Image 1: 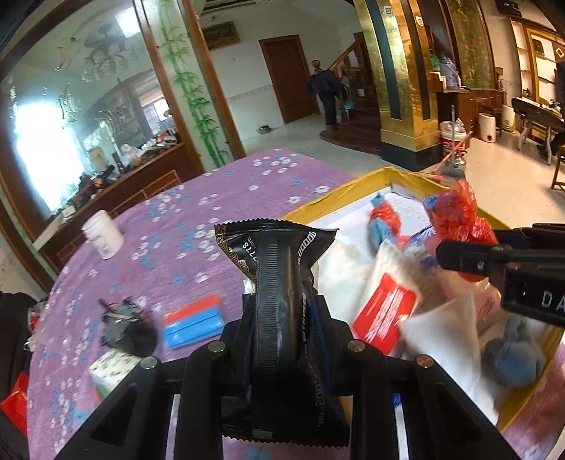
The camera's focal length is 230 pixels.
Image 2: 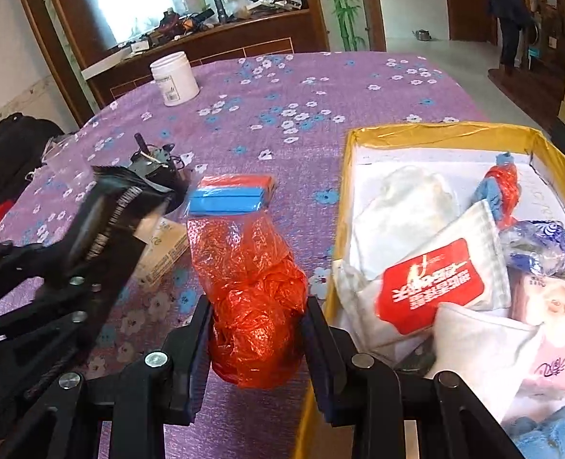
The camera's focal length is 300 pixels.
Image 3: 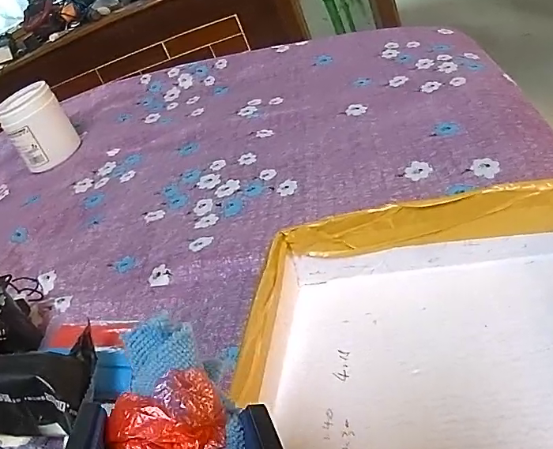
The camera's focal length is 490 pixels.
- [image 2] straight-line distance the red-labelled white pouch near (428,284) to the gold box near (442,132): 185 mm
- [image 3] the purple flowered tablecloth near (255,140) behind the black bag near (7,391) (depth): 265 mm
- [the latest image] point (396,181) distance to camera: 367 mm
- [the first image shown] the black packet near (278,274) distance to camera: 103 mm
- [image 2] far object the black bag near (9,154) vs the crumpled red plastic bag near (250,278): the black bag
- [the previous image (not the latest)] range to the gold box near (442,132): 259 mm
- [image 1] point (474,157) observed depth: 1802 mm
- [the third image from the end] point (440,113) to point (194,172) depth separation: 462 mm
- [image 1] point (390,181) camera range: 320 mm
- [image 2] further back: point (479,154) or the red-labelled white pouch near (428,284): point (479,154)
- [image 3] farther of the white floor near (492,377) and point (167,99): point (167,99)
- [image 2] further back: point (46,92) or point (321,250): point (46,92)
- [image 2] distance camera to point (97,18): 1130 mm
